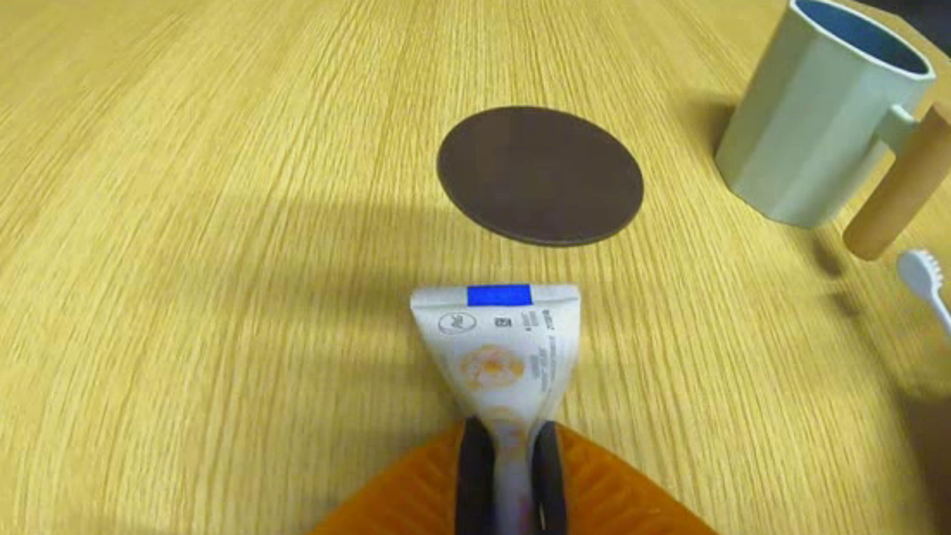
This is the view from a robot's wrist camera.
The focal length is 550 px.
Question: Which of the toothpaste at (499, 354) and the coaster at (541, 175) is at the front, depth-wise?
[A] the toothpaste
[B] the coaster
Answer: A

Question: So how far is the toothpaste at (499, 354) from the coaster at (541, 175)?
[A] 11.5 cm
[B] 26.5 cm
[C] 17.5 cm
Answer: A

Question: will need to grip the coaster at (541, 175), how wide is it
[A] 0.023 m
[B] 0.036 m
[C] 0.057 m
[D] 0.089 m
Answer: D

